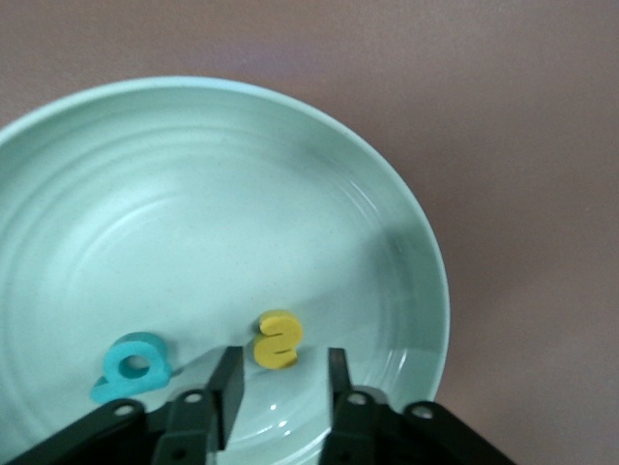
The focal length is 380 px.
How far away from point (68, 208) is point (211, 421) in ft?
0.309

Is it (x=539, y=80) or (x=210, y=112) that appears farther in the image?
(x=539, y=80)

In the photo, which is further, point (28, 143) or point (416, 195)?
point (416, 195)

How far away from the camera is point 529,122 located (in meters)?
0.175

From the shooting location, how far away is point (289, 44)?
0.149 metres

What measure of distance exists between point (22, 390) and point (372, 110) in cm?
18.4

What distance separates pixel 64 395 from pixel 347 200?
0.144m

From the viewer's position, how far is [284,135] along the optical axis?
0.138 m

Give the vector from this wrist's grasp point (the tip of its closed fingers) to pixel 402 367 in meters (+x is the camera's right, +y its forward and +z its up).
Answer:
(0.052, 0.007, -0.001)

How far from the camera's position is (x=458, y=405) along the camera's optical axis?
20.0cm

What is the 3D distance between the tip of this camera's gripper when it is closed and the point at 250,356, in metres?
0.018

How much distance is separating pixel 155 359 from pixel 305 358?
64 mm

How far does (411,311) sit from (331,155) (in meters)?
0.077

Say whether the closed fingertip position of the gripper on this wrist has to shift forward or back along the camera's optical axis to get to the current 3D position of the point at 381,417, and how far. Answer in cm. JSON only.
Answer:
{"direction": "back", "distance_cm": 5.0}

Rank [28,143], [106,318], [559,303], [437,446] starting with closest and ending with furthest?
[437,446] < [28,143] < [106,318] < [559,303]

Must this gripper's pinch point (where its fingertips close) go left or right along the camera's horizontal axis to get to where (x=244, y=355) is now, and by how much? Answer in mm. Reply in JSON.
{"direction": "left", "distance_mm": 19}

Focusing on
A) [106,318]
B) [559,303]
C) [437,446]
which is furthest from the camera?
[559,303]

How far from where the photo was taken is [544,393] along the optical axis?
20.9 centimetres

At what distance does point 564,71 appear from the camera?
17.3cm

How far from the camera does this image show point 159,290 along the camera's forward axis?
154mm

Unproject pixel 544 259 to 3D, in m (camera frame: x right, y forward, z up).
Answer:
(0.120, 0.191, -0.013)

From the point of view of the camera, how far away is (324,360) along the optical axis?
0.571 ft

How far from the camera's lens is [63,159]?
129 millimetres

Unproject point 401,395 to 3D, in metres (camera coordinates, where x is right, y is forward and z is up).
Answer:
(0.041, 0.170, -0.074)

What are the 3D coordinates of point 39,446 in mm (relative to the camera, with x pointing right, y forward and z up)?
(-71, 97, -55)

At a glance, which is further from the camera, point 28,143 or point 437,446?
point 28,143

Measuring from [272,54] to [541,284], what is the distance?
0.173 metres
